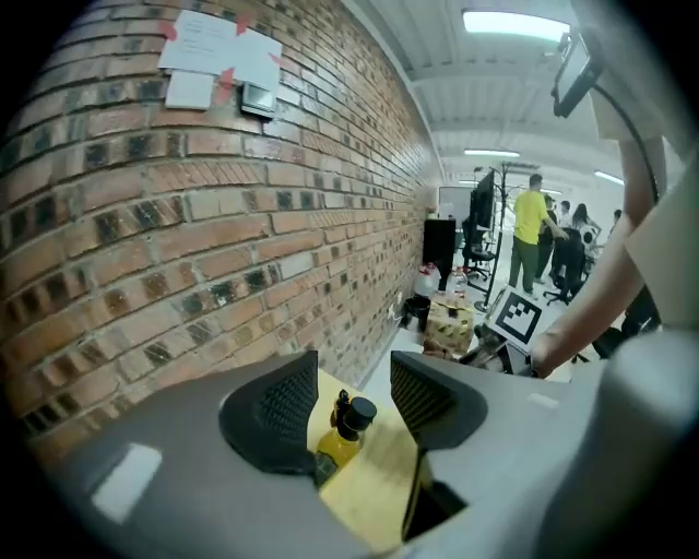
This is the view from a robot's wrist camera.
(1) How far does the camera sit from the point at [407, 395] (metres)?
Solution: Measured from the camera, the point at [407, 395] is 0.07 metres away.
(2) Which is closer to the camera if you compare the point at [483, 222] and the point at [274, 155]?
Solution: Of the point at [483, 222] and the point at [274, 155], the shallower in depth is the point at [274, 155].
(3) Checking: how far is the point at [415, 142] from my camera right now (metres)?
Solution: In this image, the depth of the point at [415, 142] is roughly 1.41 metres.
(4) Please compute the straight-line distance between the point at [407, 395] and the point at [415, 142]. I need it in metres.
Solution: The estimated distance from the point at [415, 142] to the point at [407, 395] is 2.08 metres.
